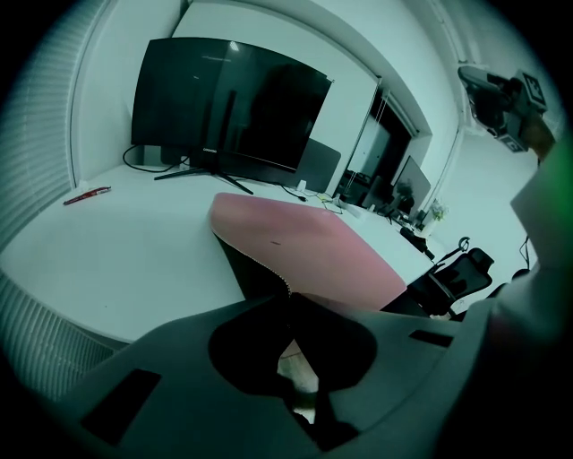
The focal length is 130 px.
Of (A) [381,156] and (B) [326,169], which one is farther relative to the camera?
(A) [381,156]

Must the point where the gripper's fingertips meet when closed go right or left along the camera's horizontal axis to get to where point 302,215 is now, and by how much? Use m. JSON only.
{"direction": "right", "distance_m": 0.044}

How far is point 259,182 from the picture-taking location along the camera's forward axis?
1.935 ft

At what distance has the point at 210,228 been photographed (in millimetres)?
243

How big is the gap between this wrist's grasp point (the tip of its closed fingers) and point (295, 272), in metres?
0.108

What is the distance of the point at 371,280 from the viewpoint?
0.254m

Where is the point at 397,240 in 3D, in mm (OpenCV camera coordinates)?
(587, 68, 585)

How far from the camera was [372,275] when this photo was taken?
0.270 m

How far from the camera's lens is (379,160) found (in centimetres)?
118.1

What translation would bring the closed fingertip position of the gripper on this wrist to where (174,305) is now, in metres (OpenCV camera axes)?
(-0.136, 0.036, 0.006)

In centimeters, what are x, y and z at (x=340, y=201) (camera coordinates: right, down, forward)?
(30.1, -14.5, 70.0)

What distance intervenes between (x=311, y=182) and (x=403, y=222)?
1175mm

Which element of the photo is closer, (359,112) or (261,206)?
(261,206)

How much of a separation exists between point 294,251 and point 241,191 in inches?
11.92

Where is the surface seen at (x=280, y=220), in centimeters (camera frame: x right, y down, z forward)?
(-1.2, -1.7, 34.6)

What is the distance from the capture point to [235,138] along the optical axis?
1.229ft

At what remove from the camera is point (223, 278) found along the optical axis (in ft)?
0.563

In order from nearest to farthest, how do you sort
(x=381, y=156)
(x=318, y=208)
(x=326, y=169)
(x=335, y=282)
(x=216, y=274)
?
(x=216, y=274), (x=335, y=282), (x=318, y=208), (x=326, y=169), (x=381, y=156)

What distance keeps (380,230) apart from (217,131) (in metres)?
0.817

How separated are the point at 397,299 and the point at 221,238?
38.6 cm

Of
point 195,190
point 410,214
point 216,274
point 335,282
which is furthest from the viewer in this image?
point 410,214

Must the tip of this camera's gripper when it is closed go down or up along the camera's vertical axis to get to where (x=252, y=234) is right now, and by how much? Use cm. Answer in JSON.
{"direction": "up", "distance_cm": 4.0}

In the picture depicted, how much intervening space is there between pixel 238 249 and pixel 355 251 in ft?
0.975

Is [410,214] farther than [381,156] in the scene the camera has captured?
No

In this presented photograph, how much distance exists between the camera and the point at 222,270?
0.181 m

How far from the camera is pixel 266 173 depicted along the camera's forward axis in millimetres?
591

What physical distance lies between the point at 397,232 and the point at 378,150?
93.3 centimetres
